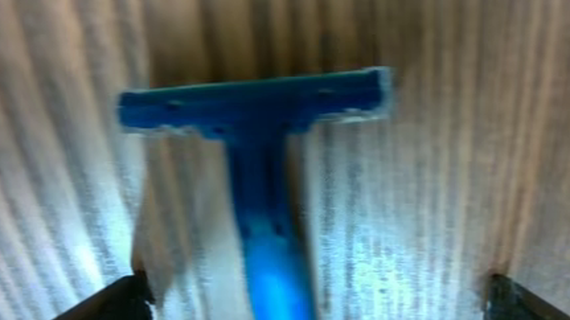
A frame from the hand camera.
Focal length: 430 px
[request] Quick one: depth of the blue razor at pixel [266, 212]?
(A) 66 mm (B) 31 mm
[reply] (A) 66 mm
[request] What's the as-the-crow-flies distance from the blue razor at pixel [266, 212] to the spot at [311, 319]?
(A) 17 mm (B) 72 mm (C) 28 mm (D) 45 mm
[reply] (C) 28 mm
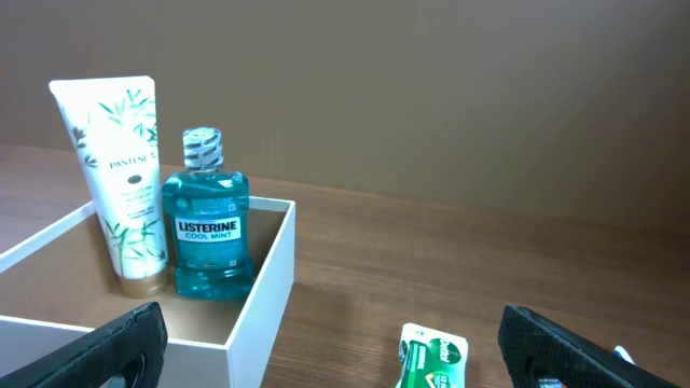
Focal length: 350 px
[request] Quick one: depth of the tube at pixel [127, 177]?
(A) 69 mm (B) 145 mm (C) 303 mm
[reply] (C) 303 mm
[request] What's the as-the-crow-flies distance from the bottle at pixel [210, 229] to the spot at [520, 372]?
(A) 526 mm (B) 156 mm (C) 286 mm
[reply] (C) 286 mm
